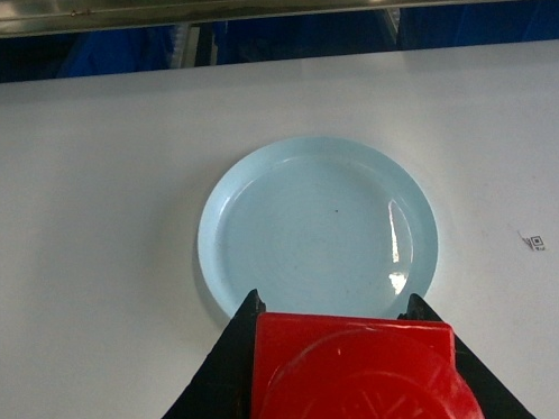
**Is point [90, 338] at a shallower depth than the red block at [363, 393]? Yes or no?**
No.

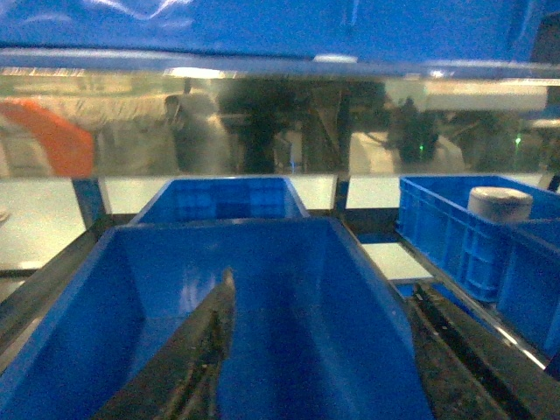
**Is the grey-white cylinder at [499, 204] at a shallower depth than point [479, 228]? Yes or no?**
No.

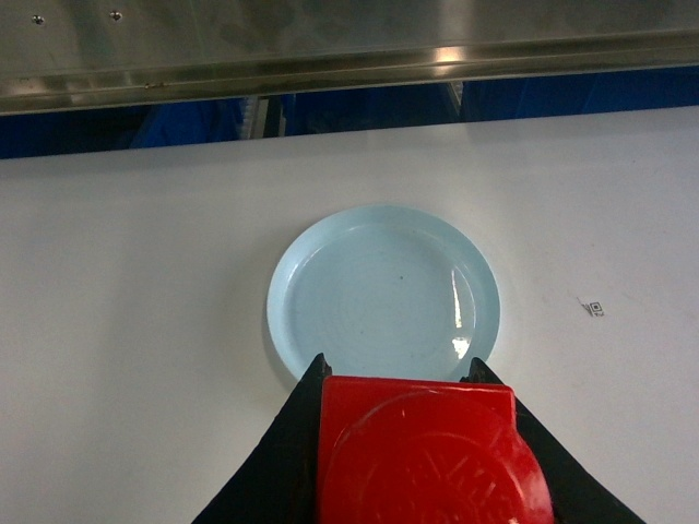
**Is point [55, 490] at a shallower depth than the small printed marker at [594, 309]? Yes or no?**
Yes.

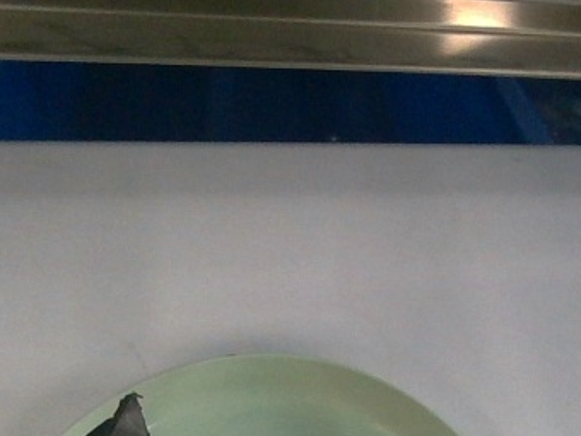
**Is point [231, 223] at a shallower depth than point [91, 2]? Yes or no?**
No.

